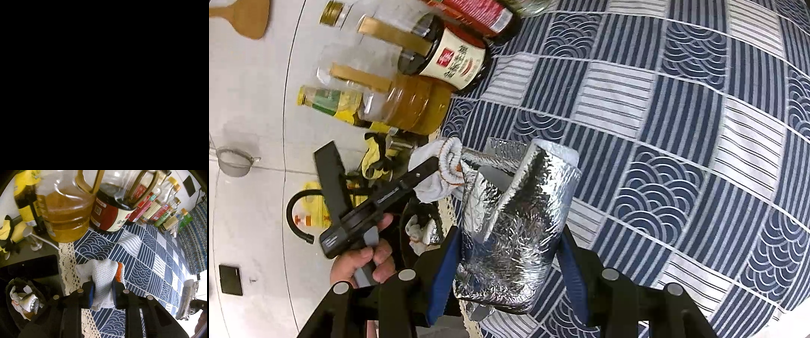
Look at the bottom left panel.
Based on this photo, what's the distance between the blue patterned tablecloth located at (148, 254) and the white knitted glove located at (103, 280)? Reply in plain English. The actual distance between the blue patterned tablecloth located at (148, 254) and the white knitted glove located at (103, 280) is close to 21.4 cm.
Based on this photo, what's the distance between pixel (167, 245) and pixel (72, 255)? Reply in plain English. The actual distance between pixel (167, 245) and pixel (72, 255) is close to 42.1 cm.
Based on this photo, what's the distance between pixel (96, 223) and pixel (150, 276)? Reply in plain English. The actual distance between pixel (96, 223) and pixel (150, 276) is close to 22.1 cm.
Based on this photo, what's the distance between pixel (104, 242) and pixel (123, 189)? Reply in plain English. The actual distance between pixel (104, 242) and pixel (123, 189) is close to 13.8 cm.
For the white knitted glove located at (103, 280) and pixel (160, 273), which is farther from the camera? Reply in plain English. In terms of distance to the camera, between the white knitted glove located at (103, 280) and pixel (160, 273) the larger belongs to pixel (160, 273).
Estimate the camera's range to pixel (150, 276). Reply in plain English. The range from the camera to pixel (150, 276) is 21.4 cm.
